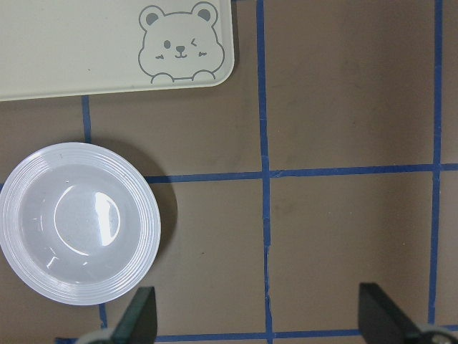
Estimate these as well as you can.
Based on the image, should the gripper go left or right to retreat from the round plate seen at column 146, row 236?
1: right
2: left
1
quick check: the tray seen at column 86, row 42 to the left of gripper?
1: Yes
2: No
1
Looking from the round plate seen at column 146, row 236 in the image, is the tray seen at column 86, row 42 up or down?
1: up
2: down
1
